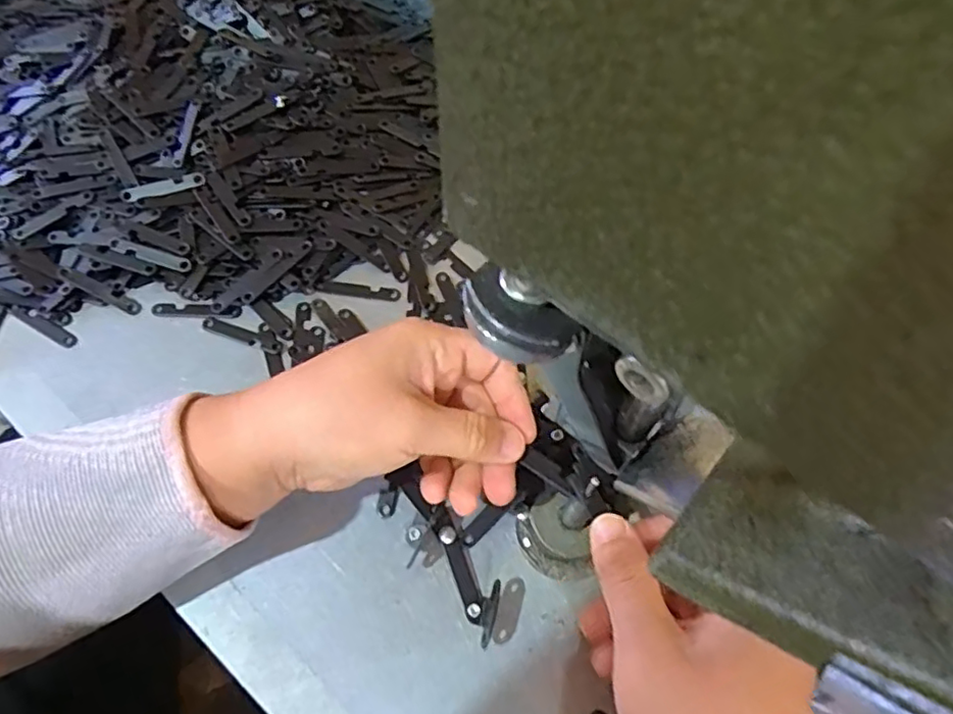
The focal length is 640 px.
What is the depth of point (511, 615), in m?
0.297
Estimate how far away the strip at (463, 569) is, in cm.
30.3
